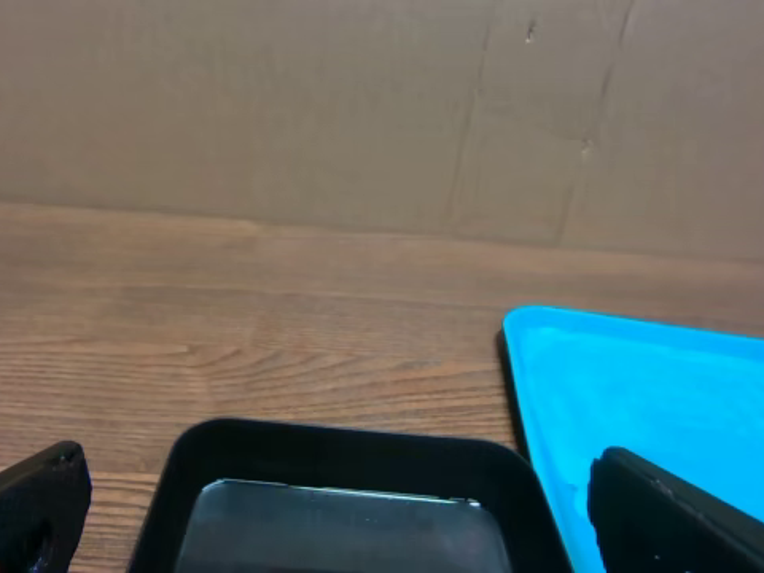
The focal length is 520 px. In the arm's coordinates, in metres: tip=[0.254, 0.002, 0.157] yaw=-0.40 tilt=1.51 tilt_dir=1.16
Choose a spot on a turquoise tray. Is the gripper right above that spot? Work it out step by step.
Turquoise tray: pixel (718, 403)
Spot straight below the gripper: below the image
Gap right in the image ~ 0.312 m
Gap up in the image ~ 0.233 m
Image right, in the arm's axes = (cos(yaw), sin(yaw)) = (cos(-0.40), sin(-0.40)) = (0.921, -0.389)
Image up, in the arm's axes = (-sin(yaw), cos(yaw)) = (0.389, 0.921)
Move = gap right * image right + gap up * image up = 0.312 * (0.921, -0.389) + 0.233 * (0.389, 0.921) = (0.378, 0.093) m
Goal = tip + move = (0.254, 0.002) + (0.378, 0.093) = (0.632, 0.095) m
Length of the move = sqrt(0.378**2 + 0.093**2) = 0.389 m
Lined up (within 0.02 m)? 0.389 >= 0.02, so no
